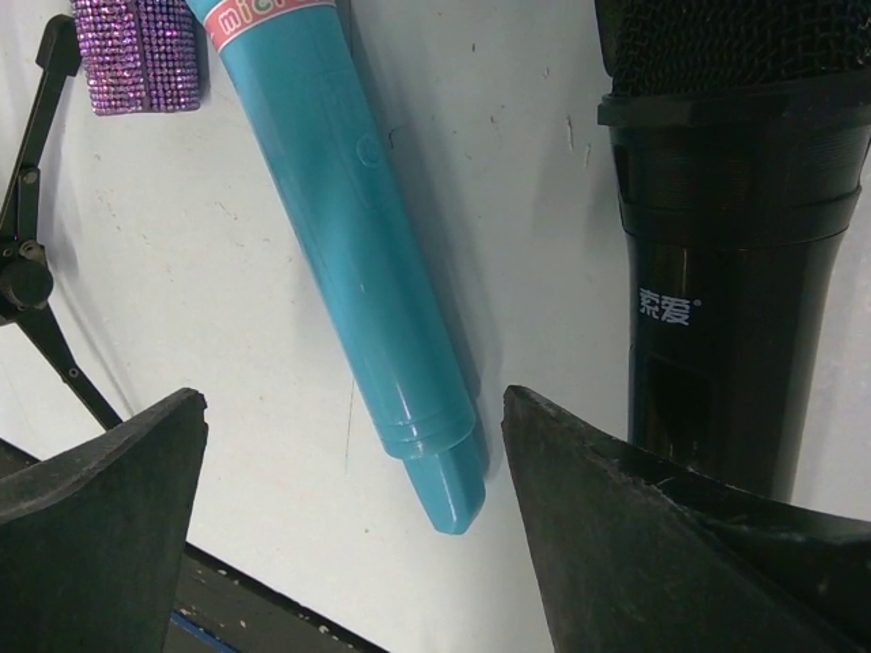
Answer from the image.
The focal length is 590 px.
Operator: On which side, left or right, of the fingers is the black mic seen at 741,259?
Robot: right
